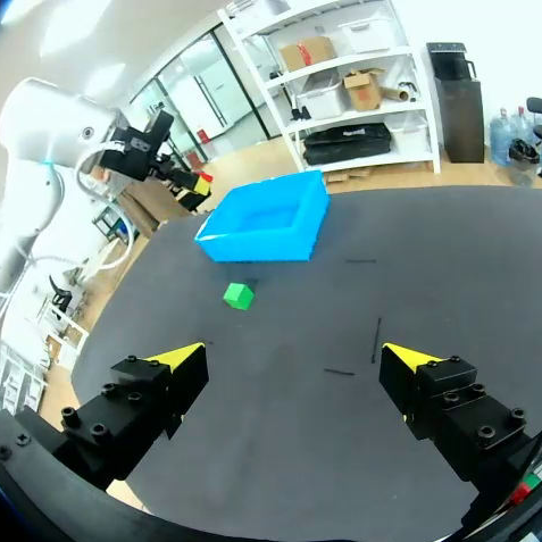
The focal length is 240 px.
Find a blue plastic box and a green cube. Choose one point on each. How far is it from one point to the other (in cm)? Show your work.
Blue plastic box: at (267, 221), depth ≈ 50.6 cm
Green cube: at (240, 295), depth ≈ 35.6 cm
Offset in the image plane ≈ 14.2 cm
Depth offset = 50.6 - 35.6 = 15.0 cm
Distance = √(offset in the image plane² + depth offset²) = √(14.2² + 15.0²) = 20.7 cm
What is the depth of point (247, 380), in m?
0.287
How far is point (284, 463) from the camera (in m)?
0.196
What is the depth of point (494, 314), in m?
0.212
